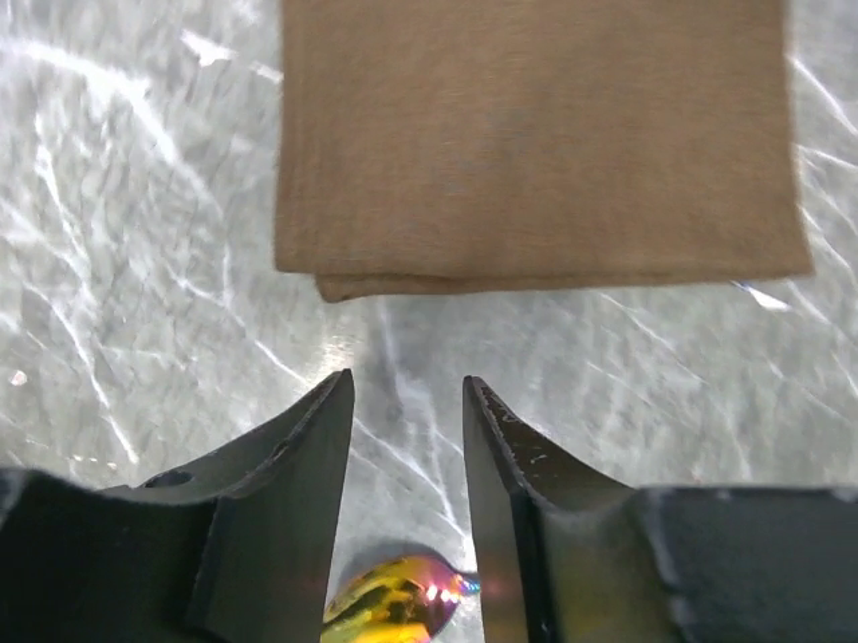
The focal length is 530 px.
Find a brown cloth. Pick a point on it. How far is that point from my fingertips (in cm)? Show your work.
Where the fingertips would meet: at (406, 387), depth: about 14.9 cm
Brown cloth: at (477, 144), depth: about 25.2 cm
Forward = object depth - fingertip depth = 25.2 - 14.9 = 10.3 cm
Right of the fingertips: about 3.0 cm
Down from the fingertips: about -10.5 cm
Straight-line distance = sqrt(forward^2 + right^2 + down^2) = sqrt(10.3^2 + 3.0^2 + (-10.5)^2) = 15.0 cm
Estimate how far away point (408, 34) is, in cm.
25.4
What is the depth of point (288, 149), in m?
0.247
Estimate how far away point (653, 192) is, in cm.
24.9
